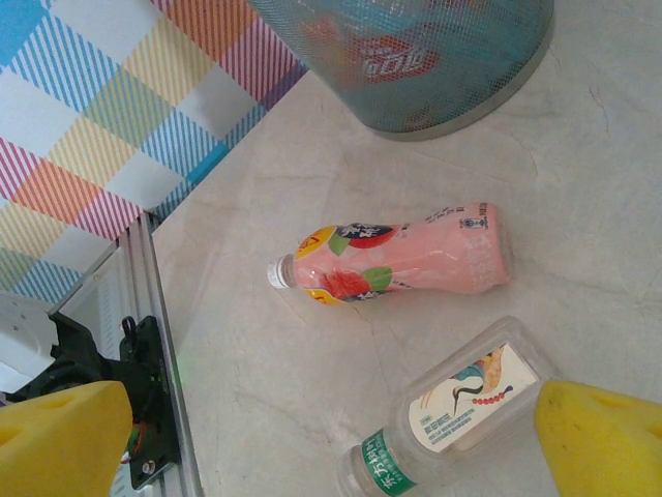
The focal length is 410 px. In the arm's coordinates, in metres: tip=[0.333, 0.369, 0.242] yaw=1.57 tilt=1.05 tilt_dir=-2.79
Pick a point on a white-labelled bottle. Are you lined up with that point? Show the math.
White-labelled bottle: pixel (472, 403)
Going straight down, the gripper lands at: (495, 439)
Offset right in the picture ≈ -0.009 m
Offset up in the picture ≈ 0.019 m
Picture right, in the arm's axes = (cos(yaw), sin(yaw)) = (cos(1.57), sin(1.57)) = (0.001, 1.000)
Picture up, in the arm's axes = (-sin(yaw), cos(yaw)) = (-1.000, 0.001)
Move = offset right * picture right + offset up * picture up = -0.009 * (0.001, 1.000) + 0.019 * (-1.000, 0.001) = (-0.019, -0.009) m
Goal = tip + move = (0.333, 0.369) + (-0.019, -0.009) = (0.314, 0.360) m
Distance to move = sqrt((-0.019)^2 + (-0.009)^2) = 0.021 m
Lined up (within 0.02 m)? 0.021 >= 0.02, so no
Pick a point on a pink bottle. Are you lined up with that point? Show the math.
Pink bottle: pixel (456, 251)
Going straight down, the gripper lands at: (495, 439)
Offset right in the picture ≈ -0.002 m
Offset up in the picture ≈ 0.117 m
Picture right, in the arm's axes = (cos(yaw), sin(yaw)) = (cos(1.57), sin(1.57)) = (0.001, 1.000)
Picture up, in the arm's axes = (-sin(yaw), cos(yaw)) = (-1.000, 0.001)
Move = offset right * picture right + offset up * picture up = -0.002 * (0.001, 1.000) + 0.117 * (-1.000, 0.001) = (-0.117, -0.002) m
Goal = tip + move = (0.333, 0.369) + (-0.117, -0.002) = (0.216, 0.367) m
Distance to move = sqrt((-0.117)^2 + (-0.002)^2) = 0.117 m
Lined up (within 0.02 m)? 0.117 >= 0.02, so no
